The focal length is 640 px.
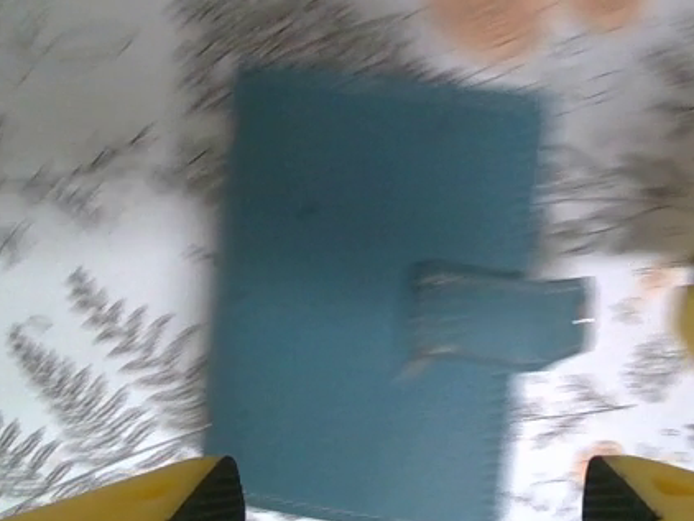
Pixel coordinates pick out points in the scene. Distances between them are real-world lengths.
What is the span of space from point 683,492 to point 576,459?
0.153 metres

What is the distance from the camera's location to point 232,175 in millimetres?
166

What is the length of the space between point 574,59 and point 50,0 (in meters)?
0.148

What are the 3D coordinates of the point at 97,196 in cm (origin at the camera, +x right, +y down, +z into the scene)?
(-6.2, -1.6, 16.7)

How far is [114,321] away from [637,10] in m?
0.185

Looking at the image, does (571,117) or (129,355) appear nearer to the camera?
(129,355)

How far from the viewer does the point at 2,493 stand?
0.171m

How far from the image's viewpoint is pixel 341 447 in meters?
0.154

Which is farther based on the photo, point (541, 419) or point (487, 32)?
point (541, 419)

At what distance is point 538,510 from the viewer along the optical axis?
215 mm

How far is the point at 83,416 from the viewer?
173mm

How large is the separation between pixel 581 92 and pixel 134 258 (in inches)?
5.63

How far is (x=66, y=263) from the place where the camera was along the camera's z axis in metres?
0.167

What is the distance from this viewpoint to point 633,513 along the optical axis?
0.073m

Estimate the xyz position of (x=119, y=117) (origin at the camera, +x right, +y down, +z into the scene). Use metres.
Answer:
(-0.057, -0.036, 0.166)

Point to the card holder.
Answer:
[367, 301]

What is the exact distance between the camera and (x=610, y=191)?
0.676ft

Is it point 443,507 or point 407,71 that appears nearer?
point 443,507
